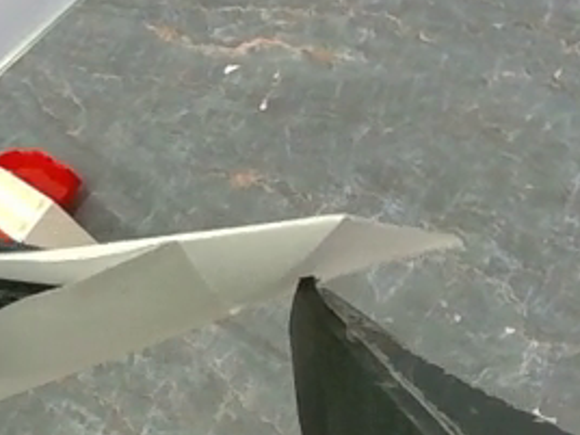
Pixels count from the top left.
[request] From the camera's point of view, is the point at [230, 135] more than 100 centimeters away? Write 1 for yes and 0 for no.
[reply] 0
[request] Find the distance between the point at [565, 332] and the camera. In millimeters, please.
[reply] Looks like 472 millimeters.
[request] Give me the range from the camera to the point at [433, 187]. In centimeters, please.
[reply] The camera is 54.0 centimeters from the point at [433, 187].
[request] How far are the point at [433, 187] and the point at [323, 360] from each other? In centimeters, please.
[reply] They're about 41.9 centimeters apart.
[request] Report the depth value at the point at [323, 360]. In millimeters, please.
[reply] 129 millimeters from the camera.
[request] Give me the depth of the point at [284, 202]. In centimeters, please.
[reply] The depth is 57.1 centimeters.
